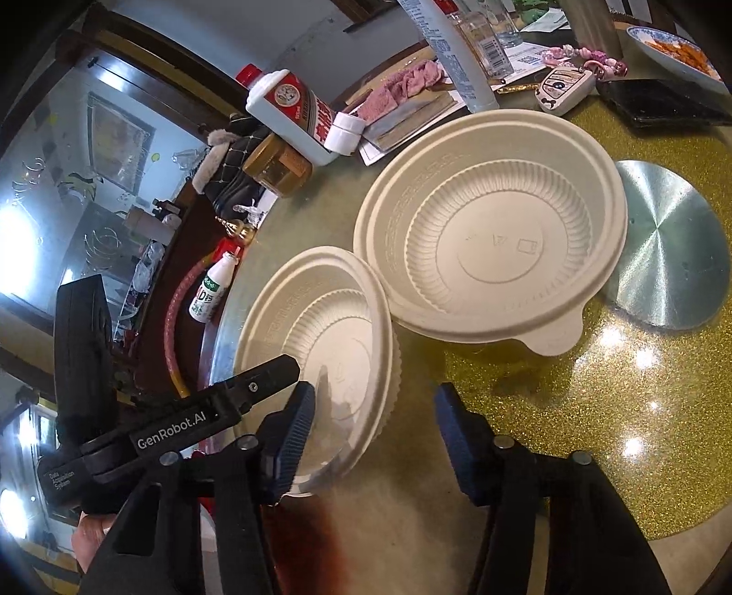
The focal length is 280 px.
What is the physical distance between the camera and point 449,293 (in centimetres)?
16.2

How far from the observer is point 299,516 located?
0.20m

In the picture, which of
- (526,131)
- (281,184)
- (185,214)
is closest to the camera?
(526,131)

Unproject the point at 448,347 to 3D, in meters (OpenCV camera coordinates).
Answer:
(0.044, 0.019, 0.162)

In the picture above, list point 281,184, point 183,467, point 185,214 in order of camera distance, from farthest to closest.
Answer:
point 185,214 → point 281,184 → point 183,467

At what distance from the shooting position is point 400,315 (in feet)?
0.39

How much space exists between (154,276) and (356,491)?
1.21 m

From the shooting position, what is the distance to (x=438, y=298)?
0.522ft

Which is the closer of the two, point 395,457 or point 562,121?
point 562,121

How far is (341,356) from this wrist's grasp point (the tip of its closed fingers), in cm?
6.5

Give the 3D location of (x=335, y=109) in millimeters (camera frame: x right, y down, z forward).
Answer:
(-89, -480, 525)

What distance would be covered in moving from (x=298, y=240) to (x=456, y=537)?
0.36 m

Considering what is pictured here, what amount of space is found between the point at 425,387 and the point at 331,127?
30.9cm

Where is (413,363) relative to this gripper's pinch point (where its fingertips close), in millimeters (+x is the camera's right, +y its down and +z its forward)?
(27, -2, 67)

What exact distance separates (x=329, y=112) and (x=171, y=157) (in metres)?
1.28

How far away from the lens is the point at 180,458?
0.06 meters

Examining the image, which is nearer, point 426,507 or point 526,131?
point 526,131

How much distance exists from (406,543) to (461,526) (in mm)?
43

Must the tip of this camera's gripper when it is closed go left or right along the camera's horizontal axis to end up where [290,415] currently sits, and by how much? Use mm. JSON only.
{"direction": "left", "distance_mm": 31}

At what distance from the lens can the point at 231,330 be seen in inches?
15.08

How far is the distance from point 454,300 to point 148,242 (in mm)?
1356

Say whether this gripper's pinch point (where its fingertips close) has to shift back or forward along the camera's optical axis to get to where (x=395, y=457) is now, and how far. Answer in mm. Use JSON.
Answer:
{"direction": "forward", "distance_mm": 48}

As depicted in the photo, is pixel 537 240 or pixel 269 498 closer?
pixel 269 498

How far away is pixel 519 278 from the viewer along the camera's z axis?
14.1 centimetres

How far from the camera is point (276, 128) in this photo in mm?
290

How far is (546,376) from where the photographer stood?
12.1cm

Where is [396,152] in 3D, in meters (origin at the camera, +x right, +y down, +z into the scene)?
(0.028, -0.196, 0.299)
